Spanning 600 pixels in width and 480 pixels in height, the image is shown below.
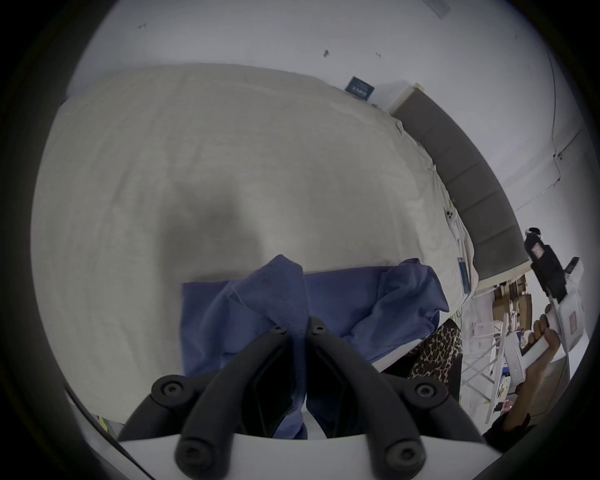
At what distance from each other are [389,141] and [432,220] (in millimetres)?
358

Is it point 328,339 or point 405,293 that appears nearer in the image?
point 328,339

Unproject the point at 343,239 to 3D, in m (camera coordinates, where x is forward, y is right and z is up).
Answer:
(0.313, 0.078, 0.002)

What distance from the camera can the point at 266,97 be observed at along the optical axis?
0.41 meters

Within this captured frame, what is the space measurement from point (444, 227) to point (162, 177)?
83.3 cm

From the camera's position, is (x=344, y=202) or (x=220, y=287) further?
(x=344, y=202)

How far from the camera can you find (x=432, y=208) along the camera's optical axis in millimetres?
527

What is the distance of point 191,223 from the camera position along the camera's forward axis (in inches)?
8.43

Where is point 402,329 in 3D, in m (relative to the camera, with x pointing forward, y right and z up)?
(0.235, 0.165, -0.146)

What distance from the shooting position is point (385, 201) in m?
0.41

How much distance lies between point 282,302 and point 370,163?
47.7cm

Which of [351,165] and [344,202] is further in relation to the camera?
[351,165]

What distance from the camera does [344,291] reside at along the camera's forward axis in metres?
0.25

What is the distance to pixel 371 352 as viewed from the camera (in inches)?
8.99

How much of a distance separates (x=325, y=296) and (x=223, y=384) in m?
0.20

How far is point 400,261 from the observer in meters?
0.36

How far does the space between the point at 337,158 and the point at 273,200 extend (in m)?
0.22

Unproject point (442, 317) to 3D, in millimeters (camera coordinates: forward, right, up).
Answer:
(370, 407, -223)

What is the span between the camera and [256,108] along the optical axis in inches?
14.39

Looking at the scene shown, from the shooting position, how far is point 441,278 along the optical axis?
1.382ft

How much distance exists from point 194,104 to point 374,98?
111.2cm

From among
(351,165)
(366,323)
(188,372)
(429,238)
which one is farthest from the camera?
(429,238)

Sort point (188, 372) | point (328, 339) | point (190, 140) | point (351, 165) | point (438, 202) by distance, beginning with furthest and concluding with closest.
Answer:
point (438, 202) > point (351, 165) > point (190, 140) > point (188, 372) > point (328, 339)
